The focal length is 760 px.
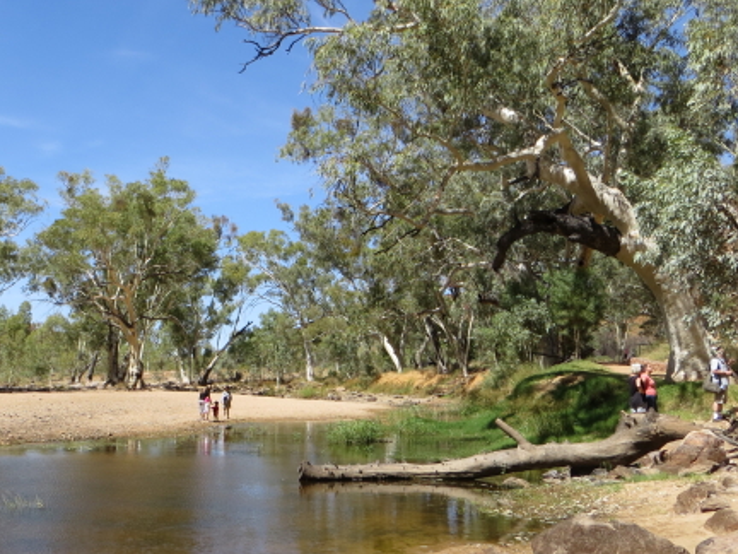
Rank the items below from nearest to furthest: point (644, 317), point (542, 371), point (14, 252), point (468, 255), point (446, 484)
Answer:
point (446, 484)
point (542, 371)
point (468, 255)
point (14, 252)
point (644, 317)

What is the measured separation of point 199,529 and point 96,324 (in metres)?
47.9

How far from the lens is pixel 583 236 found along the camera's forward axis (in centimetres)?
2161

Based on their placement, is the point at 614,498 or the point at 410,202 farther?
the point at 410,202

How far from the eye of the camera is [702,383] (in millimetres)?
19520

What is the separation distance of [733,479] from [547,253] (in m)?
23.8

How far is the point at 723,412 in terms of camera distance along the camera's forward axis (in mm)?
17364

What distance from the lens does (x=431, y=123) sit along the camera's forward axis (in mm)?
19926

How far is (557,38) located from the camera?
1744 cm

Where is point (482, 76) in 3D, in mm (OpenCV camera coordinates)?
(2551, -4631, 17808)

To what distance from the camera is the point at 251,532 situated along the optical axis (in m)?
10.7

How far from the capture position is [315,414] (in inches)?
1412

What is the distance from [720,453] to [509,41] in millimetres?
9618

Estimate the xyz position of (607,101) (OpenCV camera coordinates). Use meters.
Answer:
(6.01, -4.51, 20.29)

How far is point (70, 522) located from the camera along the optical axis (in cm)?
1094

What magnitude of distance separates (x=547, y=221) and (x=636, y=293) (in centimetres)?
2637

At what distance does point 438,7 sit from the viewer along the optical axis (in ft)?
55.4

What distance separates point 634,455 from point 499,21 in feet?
31.6

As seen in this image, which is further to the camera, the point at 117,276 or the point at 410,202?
the point at 117,276

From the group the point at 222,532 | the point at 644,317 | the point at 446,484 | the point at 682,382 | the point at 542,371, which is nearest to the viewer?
the point at 222,532

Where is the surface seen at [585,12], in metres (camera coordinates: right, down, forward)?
(4.89, -6.09, 18.10)

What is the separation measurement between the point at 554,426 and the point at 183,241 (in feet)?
110

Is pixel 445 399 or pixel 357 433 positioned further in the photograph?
pixel 445 399
